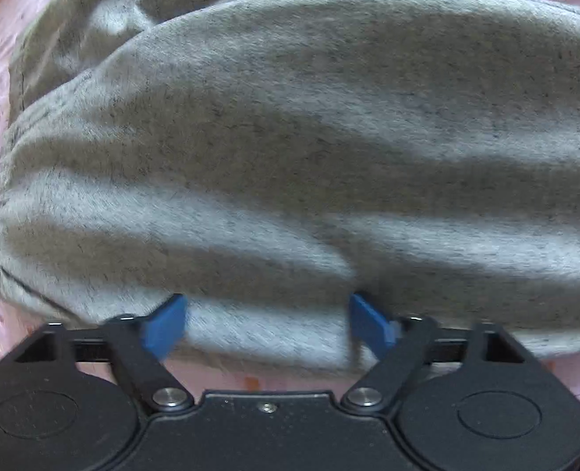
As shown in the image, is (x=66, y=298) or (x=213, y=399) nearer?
(x=213, y=399)

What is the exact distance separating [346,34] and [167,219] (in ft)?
0.405

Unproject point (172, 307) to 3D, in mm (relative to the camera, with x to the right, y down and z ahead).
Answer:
(-44, 28, 119)

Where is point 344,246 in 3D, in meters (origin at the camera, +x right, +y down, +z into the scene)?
(0.023, 0.005, 0.140)

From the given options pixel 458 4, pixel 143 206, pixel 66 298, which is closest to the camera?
pixel 458 4

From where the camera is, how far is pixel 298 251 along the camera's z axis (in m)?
0.145

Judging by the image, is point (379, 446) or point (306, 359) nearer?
point (379, 446)

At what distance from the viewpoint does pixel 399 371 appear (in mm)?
72

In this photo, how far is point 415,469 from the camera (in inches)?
1.69

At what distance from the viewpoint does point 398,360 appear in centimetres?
7.6

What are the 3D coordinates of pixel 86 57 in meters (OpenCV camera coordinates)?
(-0.161, -0.142, 0.199)

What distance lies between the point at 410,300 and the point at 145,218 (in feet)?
0.447

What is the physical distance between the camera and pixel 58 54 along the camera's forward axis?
208mm

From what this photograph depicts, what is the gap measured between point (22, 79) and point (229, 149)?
0.310 metres

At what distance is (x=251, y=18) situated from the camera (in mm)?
135

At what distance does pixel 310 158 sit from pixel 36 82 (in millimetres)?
299

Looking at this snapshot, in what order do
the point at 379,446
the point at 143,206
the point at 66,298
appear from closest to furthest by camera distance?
the point at 379,446 < the point at 143,206 < the point at 66,298

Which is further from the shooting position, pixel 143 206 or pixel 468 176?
pixel 143 206

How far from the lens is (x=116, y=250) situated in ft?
0.557

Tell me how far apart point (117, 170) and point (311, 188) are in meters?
0.113

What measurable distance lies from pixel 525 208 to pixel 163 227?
0.173 metres

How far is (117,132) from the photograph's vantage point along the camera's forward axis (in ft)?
0.539

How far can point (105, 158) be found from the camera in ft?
0.559
